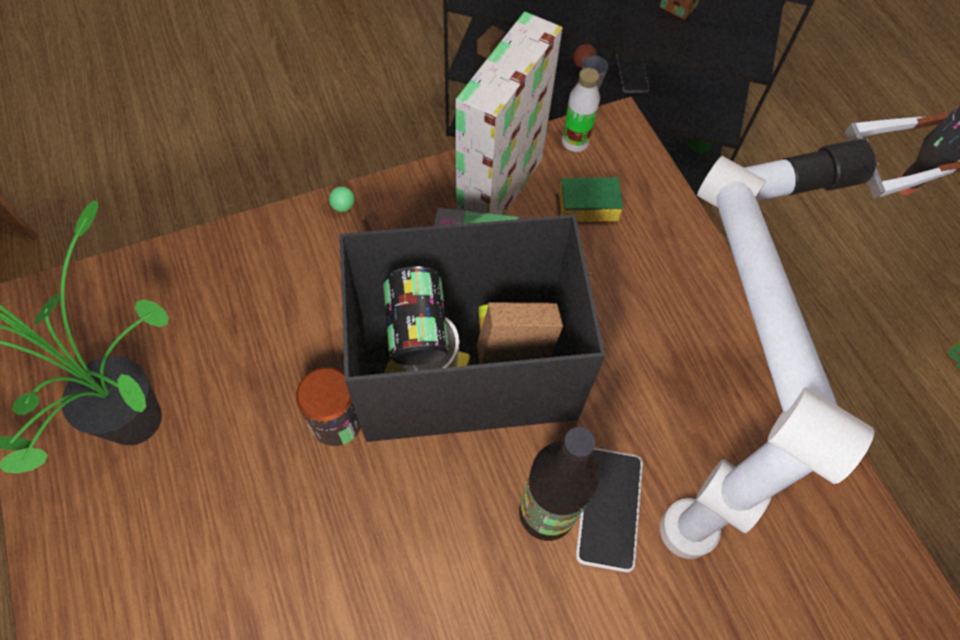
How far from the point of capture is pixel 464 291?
108.4 cm

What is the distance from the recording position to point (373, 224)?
3.883ft

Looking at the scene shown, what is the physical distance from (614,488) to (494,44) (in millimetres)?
1537

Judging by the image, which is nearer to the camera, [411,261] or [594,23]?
[411,261]

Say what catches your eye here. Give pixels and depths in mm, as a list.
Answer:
- bottle [581, 111]: 1193 mm

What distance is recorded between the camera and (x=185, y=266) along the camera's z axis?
115.3 centimetres

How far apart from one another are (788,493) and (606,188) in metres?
0.532

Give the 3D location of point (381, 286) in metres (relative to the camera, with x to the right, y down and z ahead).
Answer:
(-0.139, -0.047, 1.044)

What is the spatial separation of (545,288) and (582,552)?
379 millimetres

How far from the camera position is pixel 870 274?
2.162m

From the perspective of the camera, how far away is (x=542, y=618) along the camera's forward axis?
3.055ft

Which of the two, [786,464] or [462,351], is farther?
[462,351]

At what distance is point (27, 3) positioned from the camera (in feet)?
8.477

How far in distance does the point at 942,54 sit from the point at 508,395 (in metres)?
2.504

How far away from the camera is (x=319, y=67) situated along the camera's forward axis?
8.140 ft

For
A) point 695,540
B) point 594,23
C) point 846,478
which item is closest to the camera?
point 695,540

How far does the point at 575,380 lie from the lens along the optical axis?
36.06 inches

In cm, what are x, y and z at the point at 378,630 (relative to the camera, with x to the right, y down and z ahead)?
(-12.6, 38.6, 92.0)
